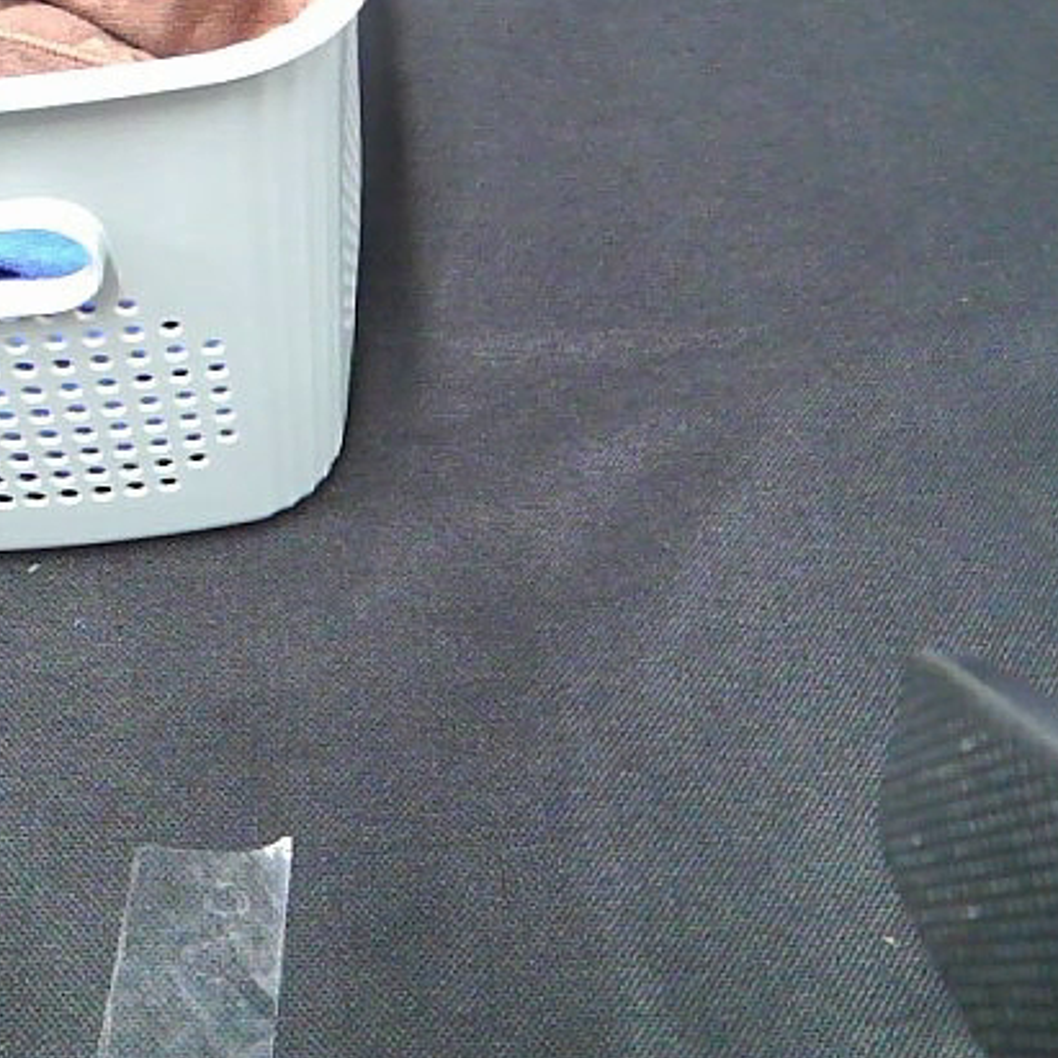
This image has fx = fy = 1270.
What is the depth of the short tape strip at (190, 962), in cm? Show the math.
True size ≈ 4.5 cm
Edge pixels: (116, 954), (282, 973)
Size in the image = √((282 − 116)² + (973 − 954)²) = 167 px
Depth = focal length × true size ÷ size in the image = 1270 × 4.5 ÷ 167 = 34.2 cm
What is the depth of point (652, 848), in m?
0.360
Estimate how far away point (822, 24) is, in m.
0.617
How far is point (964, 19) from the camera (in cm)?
61.9
